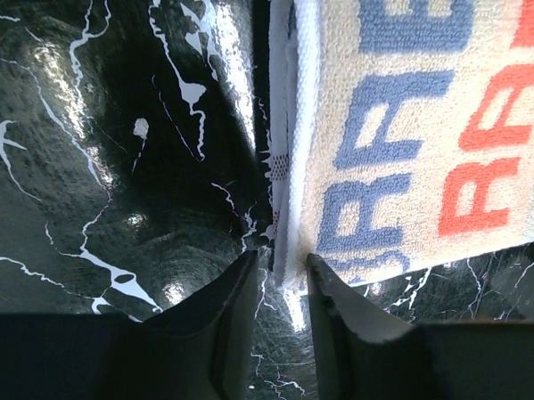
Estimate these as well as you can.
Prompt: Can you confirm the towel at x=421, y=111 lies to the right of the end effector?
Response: Yes.

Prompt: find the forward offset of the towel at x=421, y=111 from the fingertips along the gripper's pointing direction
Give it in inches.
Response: 1.1 inches forward.

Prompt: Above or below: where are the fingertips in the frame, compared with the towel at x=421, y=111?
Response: Below.

